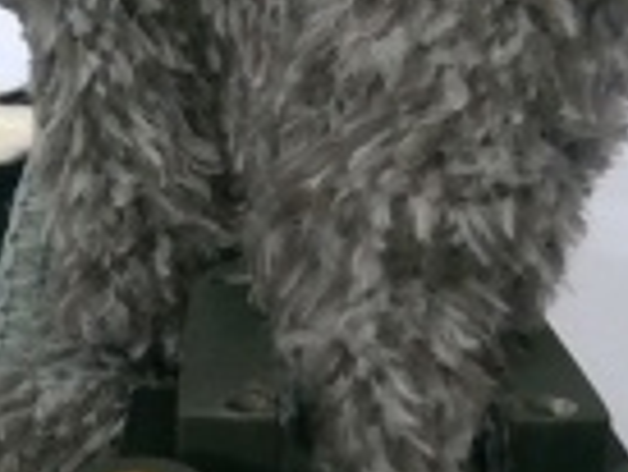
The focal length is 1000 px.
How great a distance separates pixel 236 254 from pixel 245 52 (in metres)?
0.020

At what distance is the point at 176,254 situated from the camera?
0.335 ft

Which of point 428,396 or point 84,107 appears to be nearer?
point 428,396

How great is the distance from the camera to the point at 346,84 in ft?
0.286

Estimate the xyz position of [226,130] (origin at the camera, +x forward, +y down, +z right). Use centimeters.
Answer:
(9.9, -1.0, -0.9)

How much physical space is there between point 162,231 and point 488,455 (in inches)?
1.60

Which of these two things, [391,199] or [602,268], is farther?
[602,268]

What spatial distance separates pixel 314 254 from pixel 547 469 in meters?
0.026

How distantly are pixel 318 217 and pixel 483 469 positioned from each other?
2.5 centimetres

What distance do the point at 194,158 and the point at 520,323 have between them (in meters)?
0.037

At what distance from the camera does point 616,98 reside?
0.290 feet

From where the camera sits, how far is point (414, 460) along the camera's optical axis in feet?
0.250

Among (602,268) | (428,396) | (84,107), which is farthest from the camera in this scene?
(602,268)

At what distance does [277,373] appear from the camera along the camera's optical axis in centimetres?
8.2

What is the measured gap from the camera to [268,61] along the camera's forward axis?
95 mm

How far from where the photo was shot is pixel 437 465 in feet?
0.251

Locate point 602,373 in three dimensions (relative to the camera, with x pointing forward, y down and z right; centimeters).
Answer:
(24.5, 3.4, 7.0)

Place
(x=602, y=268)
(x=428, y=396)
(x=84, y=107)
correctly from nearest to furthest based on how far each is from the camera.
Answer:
(x=428, y=396)
(x=84, y=107)
(x=602, y=268)

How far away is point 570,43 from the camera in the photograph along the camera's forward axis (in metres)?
0.084

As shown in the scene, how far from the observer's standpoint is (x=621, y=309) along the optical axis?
253mm

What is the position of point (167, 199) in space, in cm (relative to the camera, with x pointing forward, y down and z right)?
(10.0, -0.4, -1.5)
